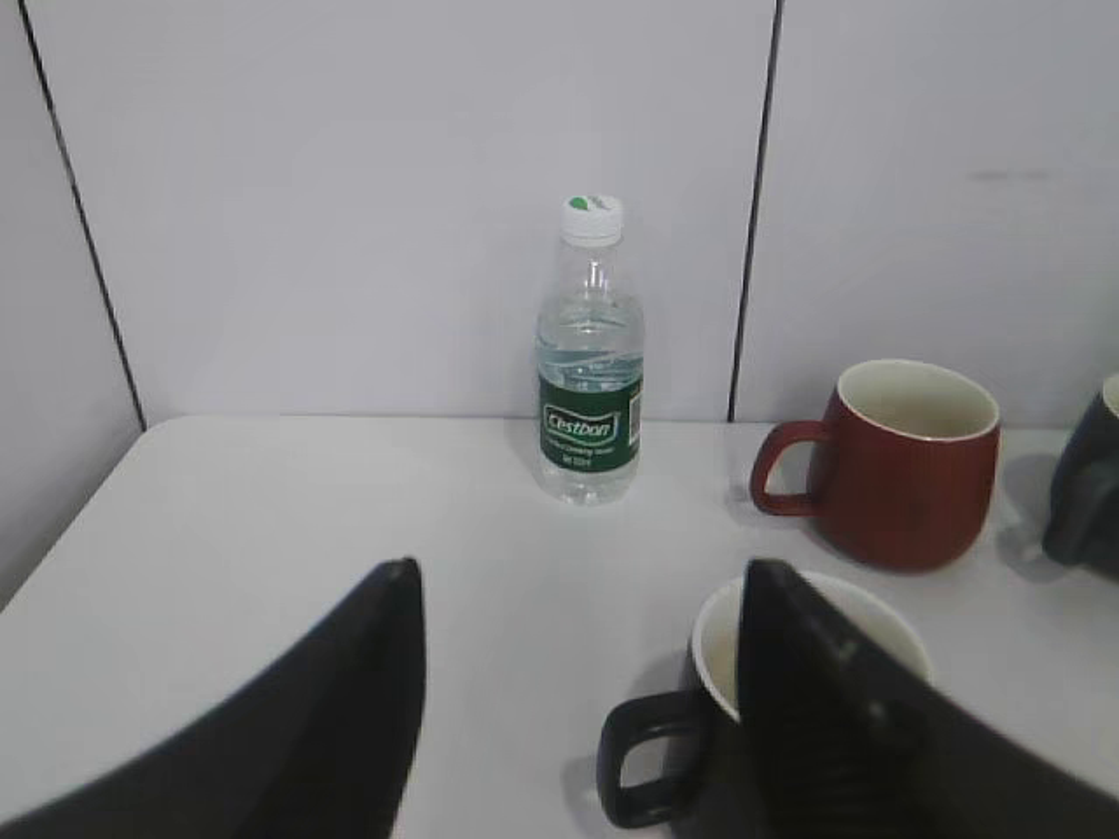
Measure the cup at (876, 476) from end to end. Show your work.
Actual size ≈ 11.2 cm
Endpoints: (841, 547), (932, 366)
Apparent size = sqrt((932 - 841)^2 + (547 - 366)^2) = 203 px
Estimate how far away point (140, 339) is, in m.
0.562
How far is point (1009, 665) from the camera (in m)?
0.398
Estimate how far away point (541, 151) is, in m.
0.489
